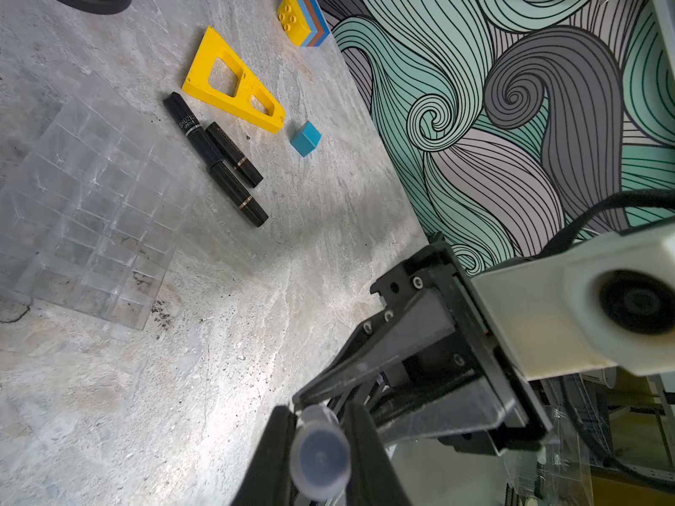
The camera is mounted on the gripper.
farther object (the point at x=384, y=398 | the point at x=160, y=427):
The point at x=160, y=427.
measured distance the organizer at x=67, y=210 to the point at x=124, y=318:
9.3 centimetres.
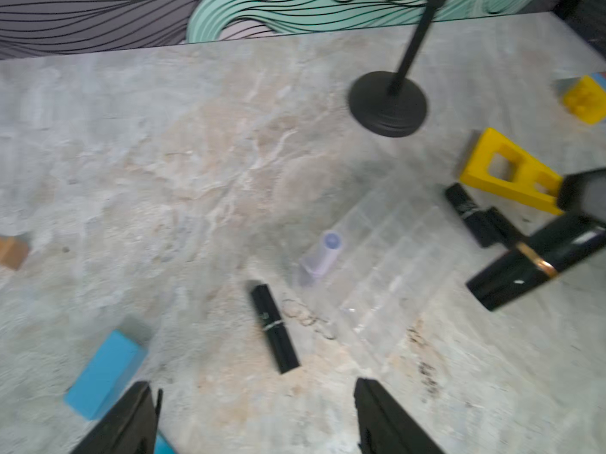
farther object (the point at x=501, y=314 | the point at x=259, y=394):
The point at x=501, y=314.
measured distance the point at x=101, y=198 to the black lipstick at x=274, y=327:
23.6 centimetres.
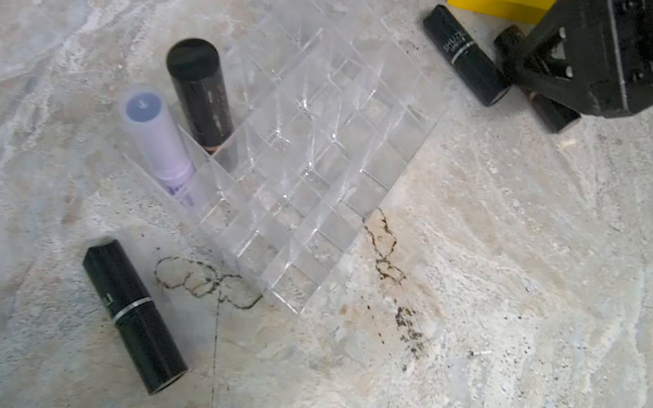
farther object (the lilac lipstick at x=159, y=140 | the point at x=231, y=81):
The point at x=231, y=81.
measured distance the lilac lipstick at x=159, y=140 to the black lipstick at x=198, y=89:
2.5 centimetres.
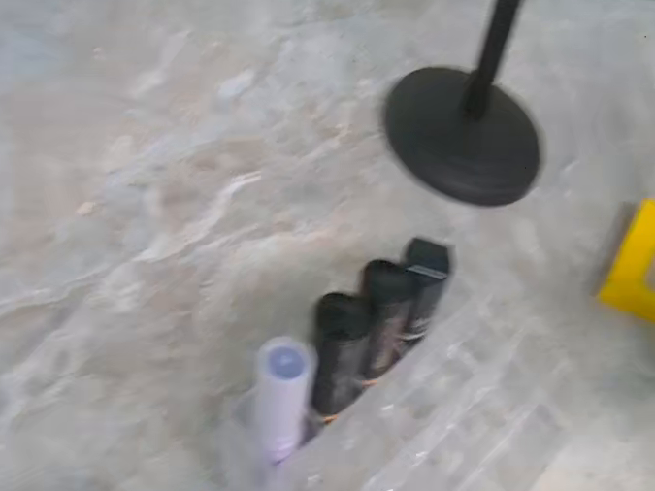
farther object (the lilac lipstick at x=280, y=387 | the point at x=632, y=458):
The point at x=632, y=458.
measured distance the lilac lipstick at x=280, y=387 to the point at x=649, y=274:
30.8 centimetres.
